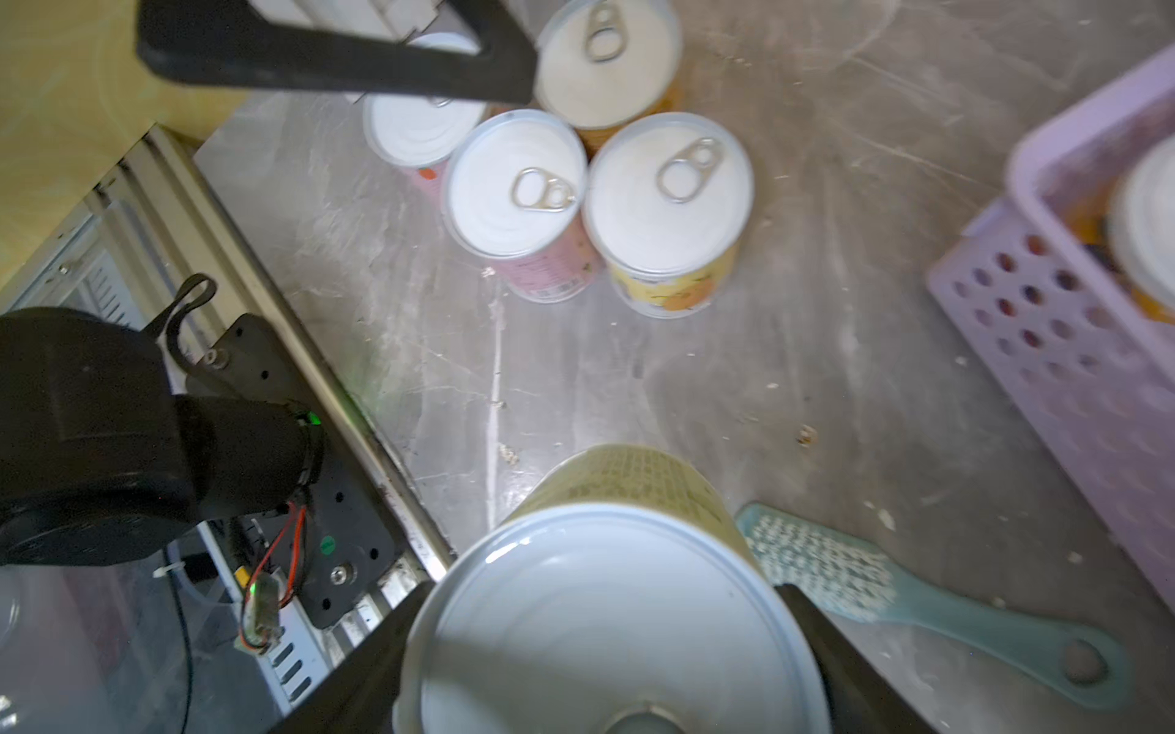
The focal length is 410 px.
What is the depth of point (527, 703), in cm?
7.2
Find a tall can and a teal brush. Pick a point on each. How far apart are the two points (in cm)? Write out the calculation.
Tall can: pixel (671, 177), depth ~ 18.9 cm
Teal brush: pixel (850, 579), depth ~ 19.3 cm
Gap in the image plane ~ 19.3 cm
Depth gap = 19.3 - 18.9 = 0.4 cm
Distance = sqrt(gap in the image plane**2 + depth gap**2) = sqrt(19.3**2 + 0.4**2) = 19.3 cm
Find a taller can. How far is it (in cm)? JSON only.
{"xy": [609, 44], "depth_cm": 20.8}
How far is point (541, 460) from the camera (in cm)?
24.1
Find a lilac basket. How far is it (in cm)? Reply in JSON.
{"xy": [1079, 358], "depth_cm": 15.0}
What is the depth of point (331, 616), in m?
0.239
